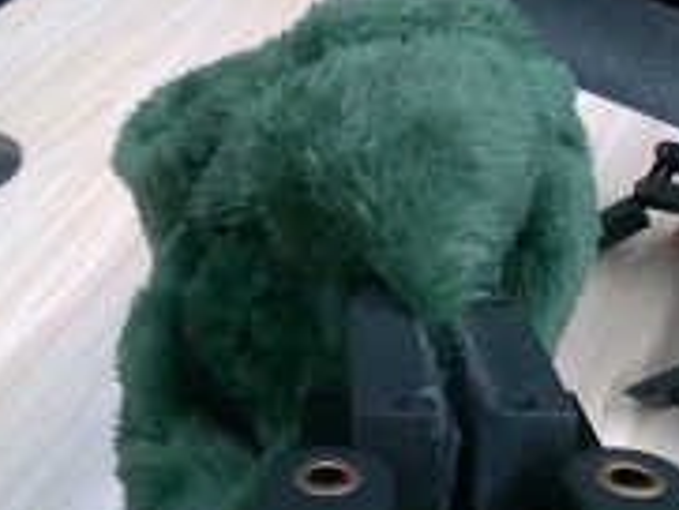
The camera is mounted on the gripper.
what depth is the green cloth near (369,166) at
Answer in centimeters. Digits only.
10.7
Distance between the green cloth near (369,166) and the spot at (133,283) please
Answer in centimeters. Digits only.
33.7
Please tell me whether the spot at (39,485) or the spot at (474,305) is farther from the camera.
spot at (39,485)
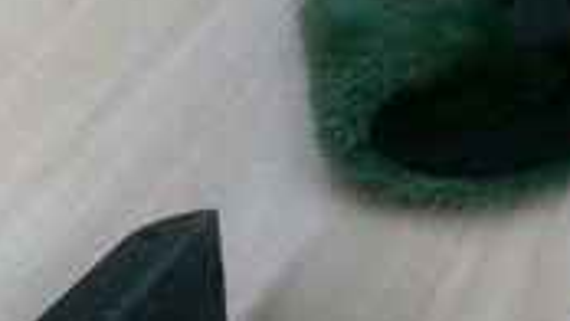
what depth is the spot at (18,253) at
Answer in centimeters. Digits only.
12.4
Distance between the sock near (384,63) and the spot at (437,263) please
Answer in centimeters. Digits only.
3.3
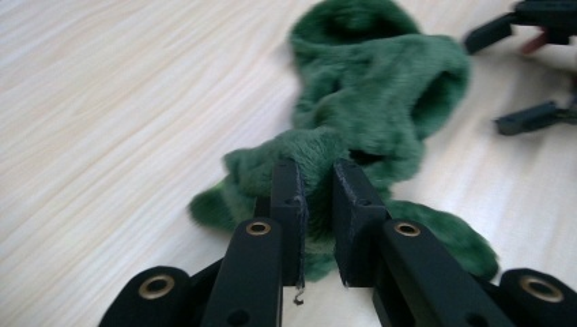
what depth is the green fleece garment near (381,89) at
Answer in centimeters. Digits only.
17.8
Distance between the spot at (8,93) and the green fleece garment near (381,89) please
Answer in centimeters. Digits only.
30.1
